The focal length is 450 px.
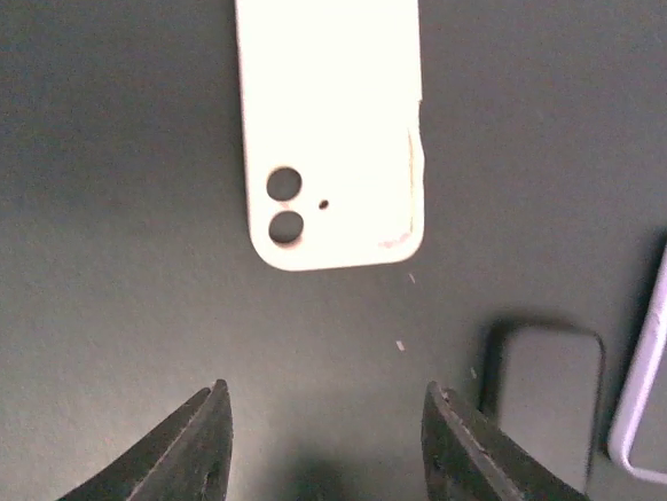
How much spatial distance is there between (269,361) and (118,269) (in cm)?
7.0

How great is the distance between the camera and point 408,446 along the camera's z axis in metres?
0.217

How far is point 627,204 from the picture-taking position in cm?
26.5

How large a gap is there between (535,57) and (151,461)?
252 millimetres

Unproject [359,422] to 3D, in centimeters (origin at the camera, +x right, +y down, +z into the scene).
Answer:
(1.2, 7.9, 20.7)

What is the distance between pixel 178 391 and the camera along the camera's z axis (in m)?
0.176

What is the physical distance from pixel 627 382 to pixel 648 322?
3.7 cm

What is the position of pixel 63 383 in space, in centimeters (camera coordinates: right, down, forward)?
(-9.9, 4.9, 16.1)

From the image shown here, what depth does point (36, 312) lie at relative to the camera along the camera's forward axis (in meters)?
0.156

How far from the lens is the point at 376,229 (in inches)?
7.91

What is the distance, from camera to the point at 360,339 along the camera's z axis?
20.5 cm

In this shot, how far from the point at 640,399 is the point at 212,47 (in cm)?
29.2

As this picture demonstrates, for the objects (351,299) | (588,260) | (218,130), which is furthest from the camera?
(588,260)

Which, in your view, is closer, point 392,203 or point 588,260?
point 392,203

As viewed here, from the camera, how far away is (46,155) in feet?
0.511

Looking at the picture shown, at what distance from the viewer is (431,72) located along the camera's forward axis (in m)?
0.212

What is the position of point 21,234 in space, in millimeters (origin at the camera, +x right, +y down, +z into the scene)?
(-109, -6, 154)

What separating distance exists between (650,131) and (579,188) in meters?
0.067

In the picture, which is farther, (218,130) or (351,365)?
(351,365)

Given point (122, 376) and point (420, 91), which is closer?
point (122, 376)

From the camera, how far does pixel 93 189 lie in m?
0.162

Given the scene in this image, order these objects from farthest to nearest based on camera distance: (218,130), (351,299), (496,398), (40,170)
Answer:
(496,398), (351,299), (218,130), (40,170)

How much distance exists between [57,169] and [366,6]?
138 mm
